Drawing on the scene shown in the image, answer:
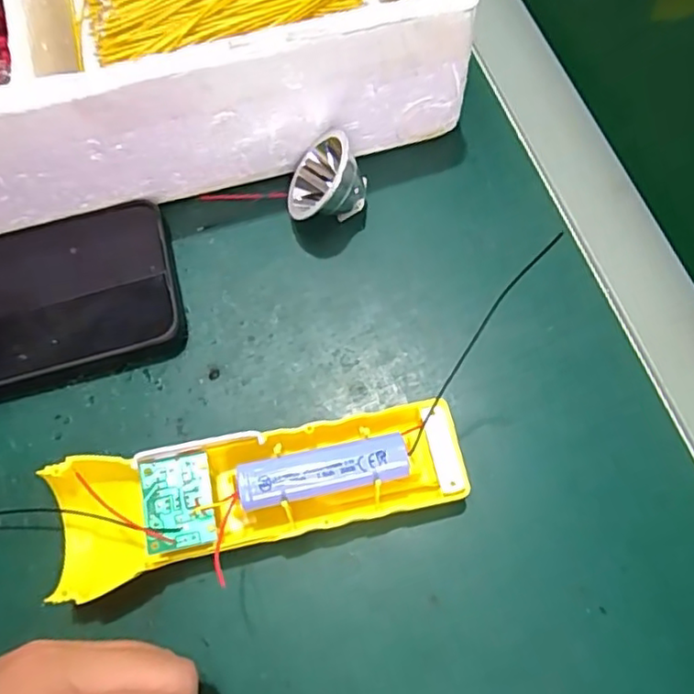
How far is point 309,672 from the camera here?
0.23 m

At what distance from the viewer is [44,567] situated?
25.4 cm

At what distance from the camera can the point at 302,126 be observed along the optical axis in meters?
0.29

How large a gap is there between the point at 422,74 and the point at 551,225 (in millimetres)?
95

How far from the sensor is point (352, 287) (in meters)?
0.30

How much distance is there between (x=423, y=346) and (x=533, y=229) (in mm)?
83

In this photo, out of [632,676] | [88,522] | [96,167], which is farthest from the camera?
[96,167]

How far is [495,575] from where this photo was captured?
0.24 meters

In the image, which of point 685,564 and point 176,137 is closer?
point 685,564

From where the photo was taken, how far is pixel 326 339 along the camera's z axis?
11.31 inches

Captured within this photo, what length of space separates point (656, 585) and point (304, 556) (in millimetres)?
144

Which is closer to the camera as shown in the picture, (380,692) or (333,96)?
(380,692)

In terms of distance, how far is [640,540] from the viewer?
0.24m

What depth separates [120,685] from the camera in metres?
0.19

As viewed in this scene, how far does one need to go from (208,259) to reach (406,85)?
0.13 meters

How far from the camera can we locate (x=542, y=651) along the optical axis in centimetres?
23.0

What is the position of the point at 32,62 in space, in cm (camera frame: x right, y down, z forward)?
(-13.3, -12.0, 26.7)

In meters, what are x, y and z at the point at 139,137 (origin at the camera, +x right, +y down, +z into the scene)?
(-0.090, -0.091, 0.273)

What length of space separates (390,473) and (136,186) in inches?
7.26

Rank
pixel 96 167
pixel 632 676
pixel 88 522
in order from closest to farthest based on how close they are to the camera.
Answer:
pixel 632 676, pixel 88 522, pixel 96 167

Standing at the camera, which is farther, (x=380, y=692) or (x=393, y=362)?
(x=393, y=362)

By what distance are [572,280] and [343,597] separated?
0.586ft

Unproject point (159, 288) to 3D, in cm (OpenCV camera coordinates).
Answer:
(-8.8, -2.7, 28.9)
